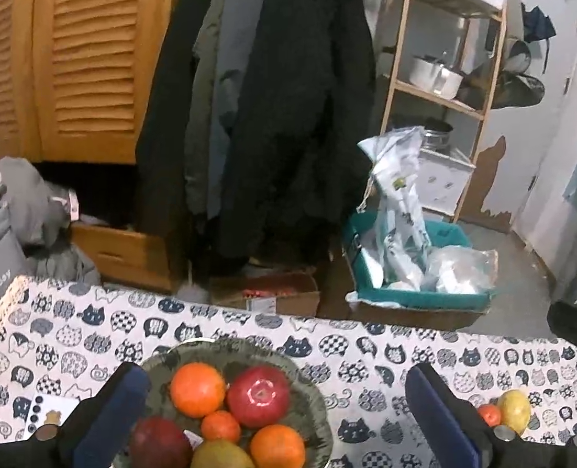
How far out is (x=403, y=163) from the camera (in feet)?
2.20

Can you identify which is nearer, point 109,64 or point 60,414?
point 60,414

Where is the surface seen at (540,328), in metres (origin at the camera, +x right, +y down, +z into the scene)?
(1.160, 0.384, 1.084)

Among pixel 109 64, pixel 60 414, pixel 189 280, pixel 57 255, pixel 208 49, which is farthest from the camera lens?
pixel 189 280

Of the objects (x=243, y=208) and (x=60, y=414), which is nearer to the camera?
(x=60, y=414)

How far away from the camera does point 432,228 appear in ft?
2.71

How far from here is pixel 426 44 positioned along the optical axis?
881mm

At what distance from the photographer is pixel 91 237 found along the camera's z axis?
813 millimetres

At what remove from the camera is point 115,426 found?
7.4 cm

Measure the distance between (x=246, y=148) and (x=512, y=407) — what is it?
1.955 ft

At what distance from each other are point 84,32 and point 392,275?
886 millimetres

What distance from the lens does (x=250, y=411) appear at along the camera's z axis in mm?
299

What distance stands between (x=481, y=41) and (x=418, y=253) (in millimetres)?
839

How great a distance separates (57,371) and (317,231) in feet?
1.97

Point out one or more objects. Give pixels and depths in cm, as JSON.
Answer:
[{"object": "wooden shelf", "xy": [436, 98], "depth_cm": 72.7}, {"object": "yellow fruit", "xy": [515, 409], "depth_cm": 32.6}, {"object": "dark green bowl", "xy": [307, 417], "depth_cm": 32.9}, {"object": "white card", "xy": [40, 414], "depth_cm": 26.1}, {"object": "cardboard box", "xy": [265, 294], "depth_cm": 83.3}]

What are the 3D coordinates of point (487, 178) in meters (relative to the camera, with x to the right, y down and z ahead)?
(1.165, -0.357, 1.612)

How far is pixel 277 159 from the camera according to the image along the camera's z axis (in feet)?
1.86

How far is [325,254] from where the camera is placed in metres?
0.86
